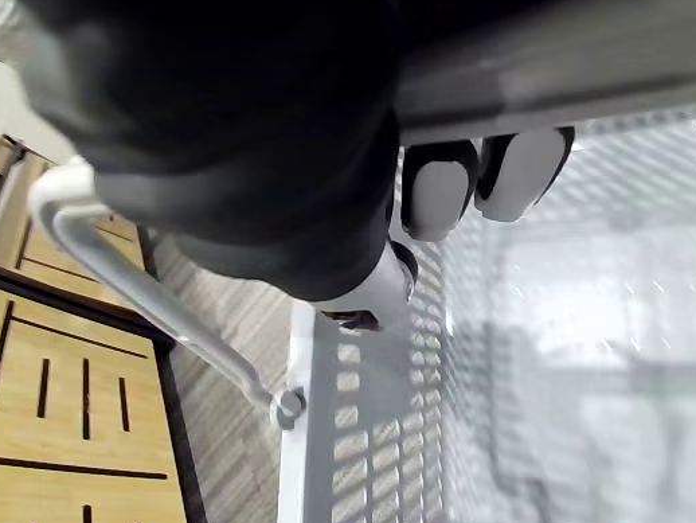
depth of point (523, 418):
12.3 inches.
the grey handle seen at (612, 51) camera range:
2.4 inches.
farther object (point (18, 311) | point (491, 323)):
Point (18, 311).
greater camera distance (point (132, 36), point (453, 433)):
Point (453, 433).
